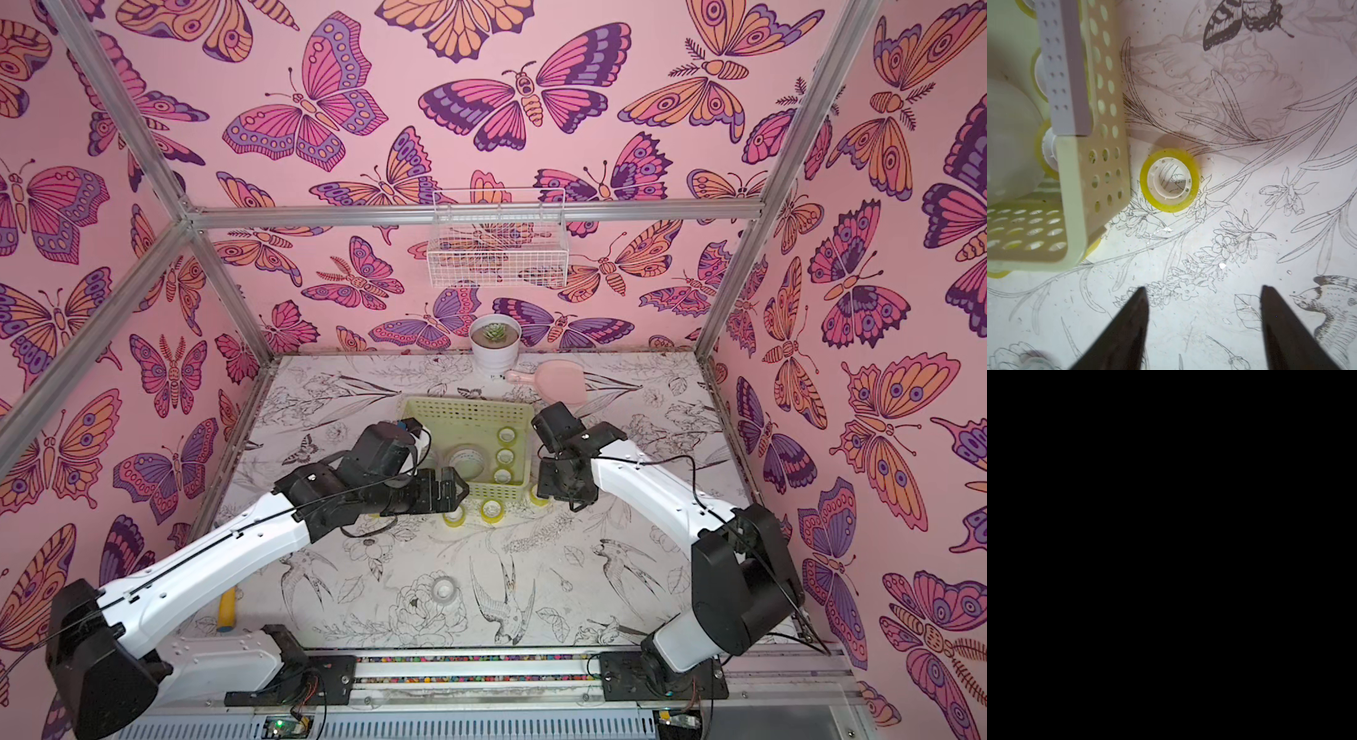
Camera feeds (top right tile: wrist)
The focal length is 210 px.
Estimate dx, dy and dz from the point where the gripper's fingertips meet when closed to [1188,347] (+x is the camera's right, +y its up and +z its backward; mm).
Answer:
(2, -105, -121)

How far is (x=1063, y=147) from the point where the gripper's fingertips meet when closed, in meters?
0.09

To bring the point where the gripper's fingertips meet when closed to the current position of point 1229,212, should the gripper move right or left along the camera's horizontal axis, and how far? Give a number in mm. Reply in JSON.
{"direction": "right", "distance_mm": 34}

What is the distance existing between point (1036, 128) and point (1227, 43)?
0.544 feet

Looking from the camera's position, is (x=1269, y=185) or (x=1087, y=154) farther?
(x=1269, y=185)

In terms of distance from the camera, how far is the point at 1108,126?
0.15m

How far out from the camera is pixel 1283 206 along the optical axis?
164 mm

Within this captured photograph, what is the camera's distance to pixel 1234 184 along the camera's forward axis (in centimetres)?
17.1

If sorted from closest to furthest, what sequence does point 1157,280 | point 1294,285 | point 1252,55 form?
point 1252,55, point 1294,285, point 1157,280

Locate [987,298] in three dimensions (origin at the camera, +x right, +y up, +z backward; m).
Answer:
(-0.196, -0.115, -0.263)

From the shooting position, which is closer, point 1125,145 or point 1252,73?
point 1252,73

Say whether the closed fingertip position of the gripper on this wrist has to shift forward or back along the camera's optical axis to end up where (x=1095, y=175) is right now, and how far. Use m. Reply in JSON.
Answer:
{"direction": "forward", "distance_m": 0.038}

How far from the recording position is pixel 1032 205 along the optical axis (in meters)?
0.21

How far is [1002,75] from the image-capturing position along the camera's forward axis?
202 mm

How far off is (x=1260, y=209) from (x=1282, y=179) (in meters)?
0.03

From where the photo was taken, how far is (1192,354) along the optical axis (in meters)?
0.22

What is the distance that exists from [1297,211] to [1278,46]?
12.2cm

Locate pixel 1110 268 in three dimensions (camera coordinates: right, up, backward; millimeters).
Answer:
(-58, -77, -219)

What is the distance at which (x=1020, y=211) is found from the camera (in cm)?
20.5

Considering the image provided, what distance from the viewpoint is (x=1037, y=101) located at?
199 mm

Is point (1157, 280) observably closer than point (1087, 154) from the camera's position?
No

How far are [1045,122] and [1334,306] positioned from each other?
29.0 centimetres

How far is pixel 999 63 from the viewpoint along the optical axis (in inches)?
7.87

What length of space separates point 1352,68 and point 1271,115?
6.5 cm

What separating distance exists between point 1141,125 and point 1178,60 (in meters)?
0.06

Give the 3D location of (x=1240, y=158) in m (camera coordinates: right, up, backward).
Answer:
(0.057, 0.021, -0.166)

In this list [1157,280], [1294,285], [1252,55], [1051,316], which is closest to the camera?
[1252,55]
